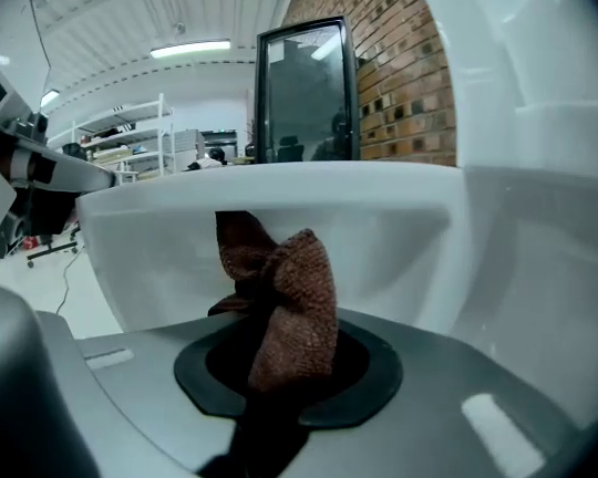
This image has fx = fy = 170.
Please compute the straight-line distance between the surface at (250, 151) and the surface at (261, 87).
(a) 1869 mm
(b) 308 mm
(c) 561 mm
(d) 1024 mm
Answer: a
Please tell me the depth of the surface at (250, 151) as seen from the camera.
(a) 2123 mm
(b) 6349 mm
(c) 3672 mm
(d) 1228 mm
Answer: a
Quick one: depth of the surface at (308, 158)?
(a) 543 mm
(b) 323 mm
Answer: a
